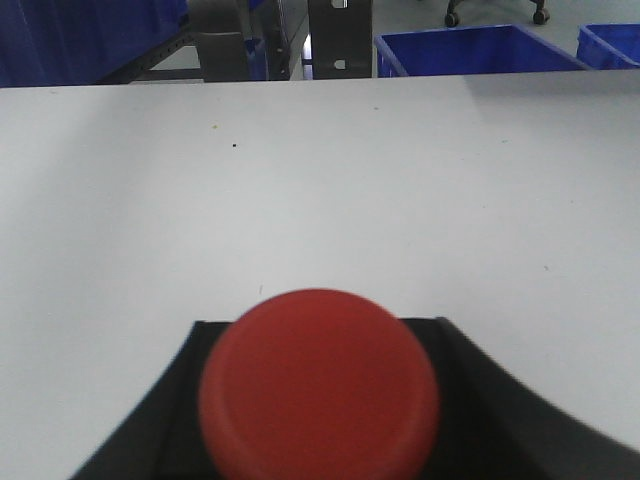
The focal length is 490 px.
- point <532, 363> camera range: 6.0 inches.
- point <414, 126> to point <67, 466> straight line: 8.1 inches.
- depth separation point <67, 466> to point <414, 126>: 4.9 inches.
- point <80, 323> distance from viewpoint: 6.8 inches.
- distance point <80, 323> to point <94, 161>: 4.1 inches.
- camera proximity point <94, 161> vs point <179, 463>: Point <179, 463>.
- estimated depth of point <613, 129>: 9.7 inches.
